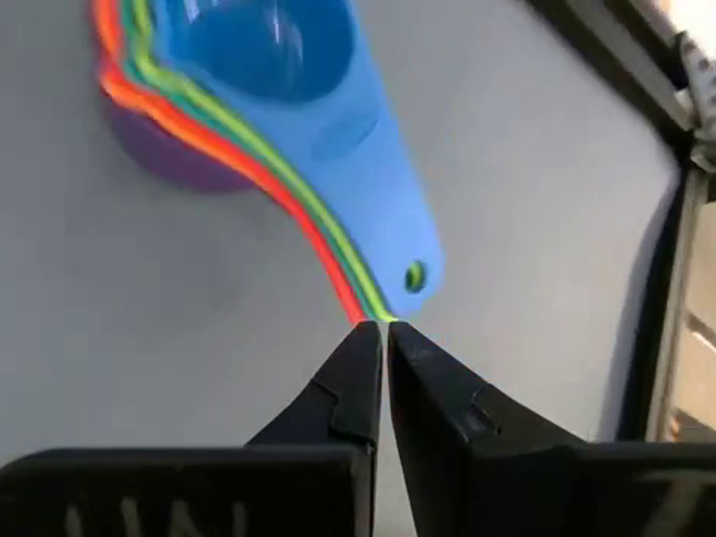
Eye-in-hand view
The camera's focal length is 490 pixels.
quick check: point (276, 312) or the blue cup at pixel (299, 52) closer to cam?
The blue cup at pixel (299, 52).
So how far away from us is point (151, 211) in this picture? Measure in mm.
175 millimeters.
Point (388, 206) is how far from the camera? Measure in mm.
152 millimeters.
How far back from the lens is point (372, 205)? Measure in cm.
14.8 centimeters.
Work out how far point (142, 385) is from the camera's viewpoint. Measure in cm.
16.7 centimeters.
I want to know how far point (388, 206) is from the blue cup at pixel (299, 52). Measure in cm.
5.5 centimeters.
